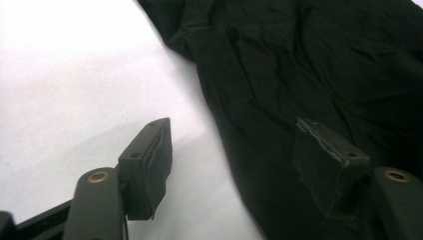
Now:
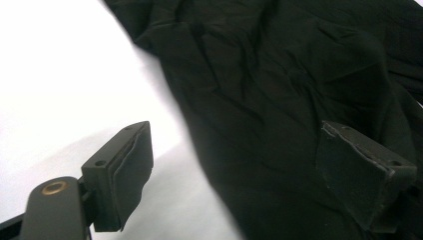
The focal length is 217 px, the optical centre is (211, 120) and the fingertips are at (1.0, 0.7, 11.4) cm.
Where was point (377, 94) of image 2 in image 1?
[420, 121]
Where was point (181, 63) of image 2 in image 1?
[218, 70]
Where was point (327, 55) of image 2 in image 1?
[362, 74]
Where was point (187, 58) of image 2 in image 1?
[223, 65]
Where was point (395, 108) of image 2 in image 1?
out of view
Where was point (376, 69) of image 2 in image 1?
[420, 94]
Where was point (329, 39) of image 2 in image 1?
[364, 57]
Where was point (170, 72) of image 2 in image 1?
[206, 79]
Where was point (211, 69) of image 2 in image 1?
[247, 77]
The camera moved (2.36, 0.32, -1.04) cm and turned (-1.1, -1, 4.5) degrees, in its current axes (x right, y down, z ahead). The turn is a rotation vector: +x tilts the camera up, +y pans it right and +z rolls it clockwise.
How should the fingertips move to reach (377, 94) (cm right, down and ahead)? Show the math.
In image 1: (420, 121)
Lens distortion: small
Without the rotation = (420, 121) rotated by (1.1, 1, -4.5) degrees = (427, 100)
Disparity in x = 427 - 377 = 50 px
Pixels from centre = 427 - 211 = 216 px
Depth = (focal length · move right - pixels from centre · move ahead) / disparity = (217 · 2.36 - 216 · (-1.04)) / 50 = (512.12 - (-224.64)) / 50 = 736.76 / 50 = 14.7 cm
Right of the camera ≈ 11.4 cm
Down from the camera ≈ -1.8 cm
Offset = (right, down, depth) - fingertips = (11.4, -1.8, 14.7) - (1.0, 0.7, 11.4) = (10.4, -2.5, 3.3) cm
Would closing now pinch that exact spot? no
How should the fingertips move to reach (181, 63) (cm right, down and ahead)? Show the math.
In image 1: (218, 70)
Lens distortion: small
Without the rotation = (218, 70) rotated by (1.1, 1, -4.5) degrees = (218, 65)
Disparity in x = 218 - 181 = 37 px
Pixels from centre = 218 - 211 = 7 px
Depth = (focal length · move right - pixels from centre · move ahead) / disparity = (217 · 2.36 - 7 · (-1.04)) / 37 = (512.12 - (-7.28)) / 37 = 519.4 / 37 = 14.0 cm
Right of the camera = (x - centre x) · depth / focal length = (181 - 211) · 14.0 / 217 = -1.9 cm
Down from the camera = (y - centre y) · depth / focal length = (63 - 120) · 14.0 / 217 = -3.7 cm
Offset = (right, down, depth) - fingertips = (-1.9, -3.7, 14.0) - (1.0, 0.7, 11.4) = (-2.9, -4.4, 2.6) cm
Would closing now pinch that exact spot? no
